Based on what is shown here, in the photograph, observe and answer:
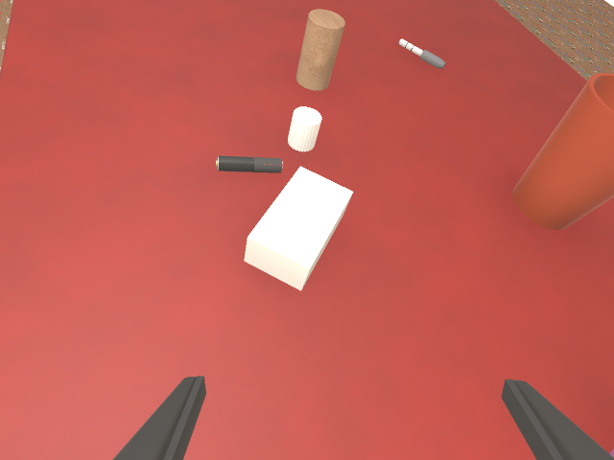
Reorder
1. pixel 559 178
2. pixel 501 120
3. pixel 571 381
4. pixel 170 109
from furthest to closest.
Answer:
pixel 501 120 > pixel 170 109 > pixel 559 178 > pixel 571 381

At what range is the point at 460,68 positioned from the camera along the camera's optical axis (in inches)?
17.22

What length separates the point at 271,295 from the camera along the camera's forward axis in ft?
0.731

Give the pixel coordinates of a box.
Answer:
[297, 227]

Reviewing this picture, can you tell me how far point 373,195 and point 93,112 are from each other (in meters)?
0.209

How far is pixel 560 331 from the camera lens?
9.81 inches

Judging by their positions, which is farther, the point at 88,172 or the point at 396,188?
the point at 396,188

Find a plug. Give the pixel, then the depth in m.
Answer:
(424, 55), 0.424 m

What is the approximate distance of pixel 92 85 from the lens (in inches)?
11.74

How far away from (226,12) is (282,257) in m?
0.316

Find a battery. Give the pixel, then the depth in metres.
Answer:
(248,164), 0.269 metres

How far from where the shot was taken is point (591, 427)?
21.4 centimetres

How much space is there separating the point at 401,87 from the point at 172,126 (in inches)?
8.84

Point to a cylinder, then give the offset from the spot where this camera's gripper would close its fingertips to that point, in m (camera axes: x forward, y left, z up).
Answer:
[319, 49], offset (0.226, 0.001, 0.186)

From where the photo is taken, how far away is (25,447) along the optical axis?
16.0cm

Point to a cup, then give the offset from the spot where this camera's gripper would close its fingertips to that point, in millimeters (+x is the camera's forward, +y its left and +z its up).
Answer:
(573, 161), offset (165, -165, 84)

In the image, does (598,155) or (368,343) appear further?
(598,155)

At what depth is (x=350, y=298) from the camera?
0.762ft

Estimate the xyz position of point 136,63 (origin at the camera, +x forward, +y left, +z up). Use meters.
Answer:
(0.325, 0.140, 0.137)

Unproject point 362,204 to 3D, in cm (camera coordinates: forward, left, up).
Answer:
(28.1, -3.9, 1.8)

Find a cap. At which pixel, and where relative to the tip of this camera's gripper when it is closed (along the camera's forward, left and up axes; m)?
(304, 128), offset (0.188, 0.013, 0.111)

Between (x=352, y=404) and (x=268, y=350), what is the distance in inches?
1.97

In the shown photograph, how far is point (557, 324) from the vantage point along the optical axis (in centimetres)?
25.2
